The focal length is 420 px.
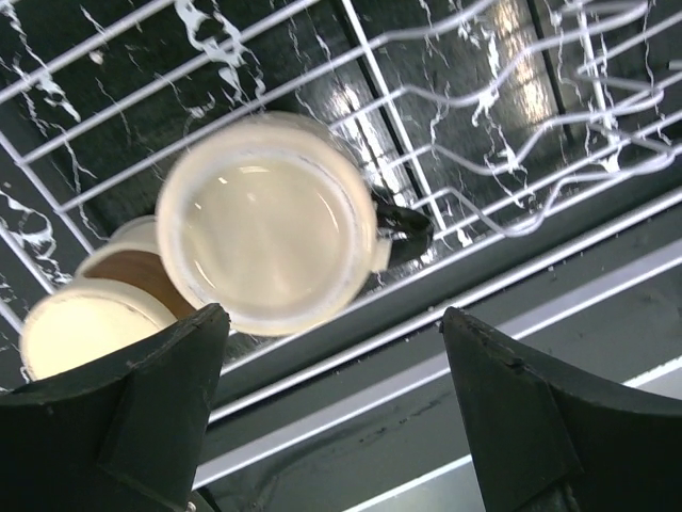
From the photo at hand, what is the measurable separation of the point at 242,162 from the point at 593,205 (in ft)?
0.79

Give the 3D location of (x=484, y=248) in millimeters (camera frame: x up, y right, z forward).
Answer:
(8, 95, 277)

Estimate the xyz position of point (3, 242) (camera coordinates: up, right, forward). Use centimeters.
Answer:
(1.0, -20.5, 24.9)

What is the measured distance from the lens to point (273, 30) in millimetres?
225

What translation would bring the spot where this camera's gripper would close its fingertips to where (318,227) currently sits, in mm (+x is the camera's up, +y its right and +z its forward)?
(31, -7, 2)

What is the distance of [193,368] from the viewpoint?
11.1cm

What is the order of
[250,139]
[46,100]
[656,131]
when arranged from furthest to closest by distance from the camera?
[656,131]
[46,100]
[250,139]

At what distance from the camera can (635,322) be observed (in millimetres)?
302

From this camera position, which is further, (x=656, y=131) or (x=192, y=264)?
(x=656, y=131)

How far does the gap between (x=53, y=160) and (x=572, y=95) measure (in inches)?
12.16

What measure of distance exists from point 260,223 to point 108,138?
0.15 m

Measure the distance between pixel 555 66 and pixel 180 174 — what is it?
0.22m

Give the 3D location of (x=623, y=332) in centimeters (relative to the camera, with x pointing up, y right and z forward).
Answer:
(-5.3, 20.8, 30.4)

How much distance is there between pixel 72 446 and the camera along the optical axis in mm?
61

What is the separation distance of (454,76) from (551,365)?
198 mm

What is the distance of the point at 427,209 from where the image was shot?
0.868 feet

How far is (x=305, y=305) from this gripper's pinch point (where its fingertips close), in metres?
0.02

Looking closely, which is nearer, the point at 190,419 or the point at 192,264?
the point at 190,419

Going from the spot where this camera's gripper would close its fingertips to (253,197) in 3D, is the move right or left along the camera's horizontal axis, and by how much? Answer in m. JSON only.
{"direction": "left", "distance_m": 0.029}

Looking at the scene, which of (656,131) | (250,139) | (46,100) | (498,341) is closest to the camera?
(498,341)

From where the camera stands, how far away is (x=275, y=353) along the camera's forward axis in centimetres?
28.9

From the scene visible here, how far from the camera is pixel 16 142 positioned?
9.12 inches

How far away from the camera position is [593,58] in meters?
0.24

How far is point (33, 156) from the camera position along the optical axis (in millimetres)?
231

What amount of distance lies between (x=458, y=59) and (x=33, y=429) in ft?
0.83

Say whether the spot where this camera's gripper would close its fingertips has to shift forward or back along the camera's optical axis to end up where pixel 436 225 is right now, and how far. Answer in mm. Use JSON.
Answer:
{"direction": "forward", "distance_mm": 119}

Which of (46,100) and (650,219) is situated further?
(650,219)
